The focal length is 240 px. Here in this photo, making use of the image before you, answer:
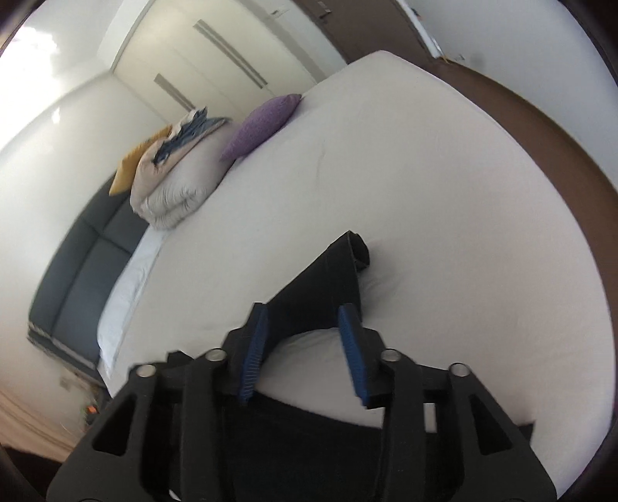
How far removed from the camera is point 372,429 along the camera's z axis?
0.608ft

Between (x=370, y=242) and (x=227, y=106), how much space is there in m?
2.490

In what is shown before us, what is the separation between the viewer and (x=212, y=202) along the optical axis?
1094 millimetres

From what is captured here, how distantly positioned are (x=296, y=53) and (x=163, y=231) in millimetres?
1953

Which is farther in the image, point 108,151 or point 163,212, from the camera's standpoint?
point 108,151

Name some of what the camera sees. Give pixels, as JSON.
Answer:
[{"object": "brown floor", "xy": [542, 136]}, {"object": "grey headboard", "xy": [89, 263]}]

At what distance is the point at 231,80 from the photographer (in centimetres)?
187.2

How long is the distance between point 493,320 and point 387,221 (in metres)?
0.218

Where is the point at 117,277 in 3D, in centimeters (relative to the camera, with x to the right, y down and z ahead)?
(-135.0, 19.2, 135.6)

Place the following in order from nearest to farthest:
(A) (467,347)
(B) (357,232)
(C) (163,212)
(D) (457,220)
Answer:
(A) (467,347)
(D) (457,220)
(B) (357,232)
(C) (163,212)

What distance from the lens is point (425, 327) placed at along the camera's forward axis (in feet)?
0.741

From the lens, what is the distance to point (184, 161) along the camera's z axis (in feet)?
3.407

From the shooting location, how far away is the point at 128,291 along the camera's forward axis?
46.89 inches

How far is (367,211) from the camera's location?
39.9cm

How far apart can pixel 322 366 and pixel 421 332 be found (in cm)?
13.1

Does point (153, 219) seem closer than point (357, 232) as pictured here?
No

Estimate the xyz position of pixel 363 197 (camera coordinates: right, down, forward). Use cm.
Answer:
(11.0, -9.9, 42.6)

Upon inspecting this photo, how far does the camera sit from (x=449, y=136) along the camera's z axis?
1.188 feet
